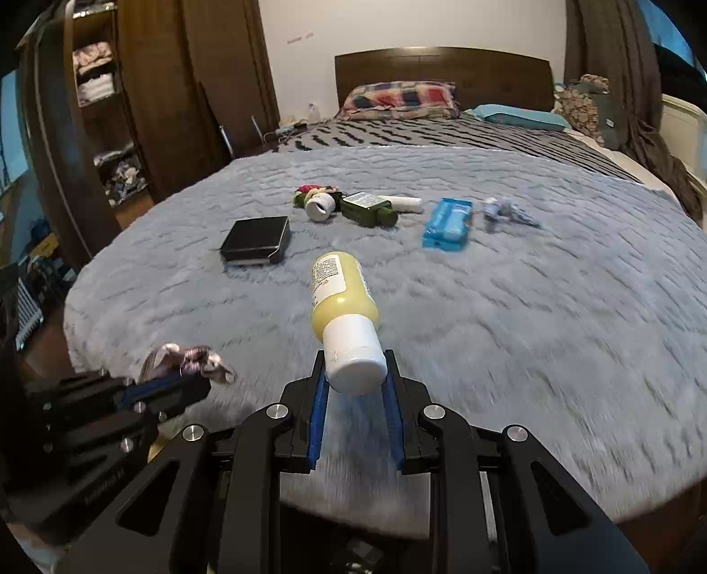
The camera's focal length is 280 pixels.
Given the yellow bottle at column 341, row 293 and the grey blanket at column 533, row 311, return the one farther from the camera. Answer in a sentence. That's the grey blanket.
The spot at column 384, row 268 is it farther from camera than the spot at column 324, row 283? True or false? true
Compare the depth of the spot at column 572, row 397 and the spot at column 285, row 104. Which is farther? Answer in a sentence. It would be the spot at column 285, row 104.
Depth check: which is nearer the camera, the spot at column 183, row 391 or the spot at column 376, row 226? Answer in a sentence. I'd say the spot at column 183, row 391.
camera to the spot at column 347, row 484 distance pls
I need it in millimeters. Answer in a sentence. I'd estimate 132 mm.
